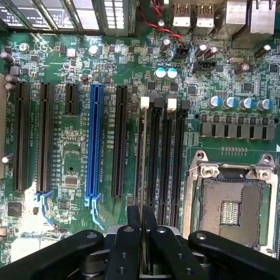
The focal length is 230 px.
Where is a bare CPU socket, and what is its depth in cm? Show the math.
Location: (231, 205)
Endpoints: (185, 200), (276, 205)
Size in the image = sqrt((276 - 185)^2 + (205 - 200)^2) = 91 px
Real size ≈ 7.7 cm
Distance from the camera = focal length * real size / size in the image = 230 * 7.7 / 91 = 19.5 cm
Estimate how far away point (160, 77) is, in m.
0.18
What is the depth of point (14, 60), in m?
0.19
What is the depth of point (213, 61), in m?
0.18
